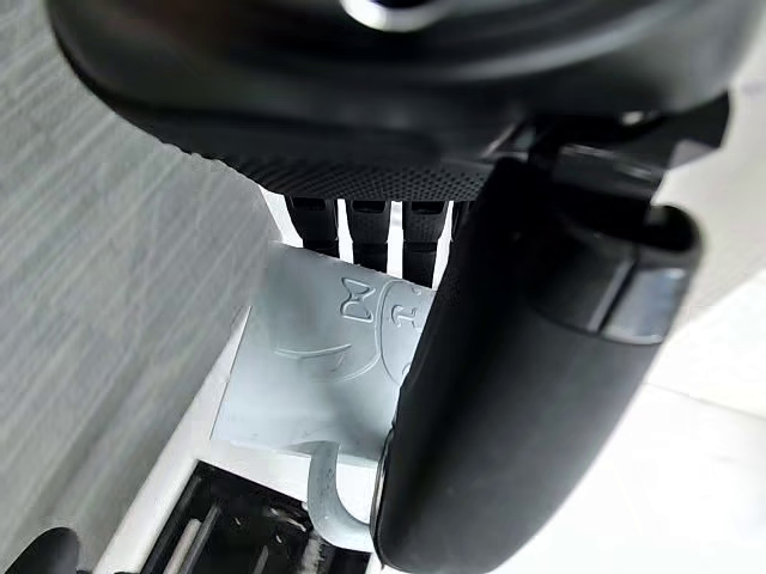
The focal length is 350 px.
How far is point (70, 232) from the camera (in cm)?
70.3
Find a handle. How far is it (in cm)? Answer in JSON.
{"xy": [326, 495], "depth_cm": 9.9}
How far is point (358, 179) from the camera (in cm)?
8.1
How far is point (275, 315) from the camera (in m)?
0.110
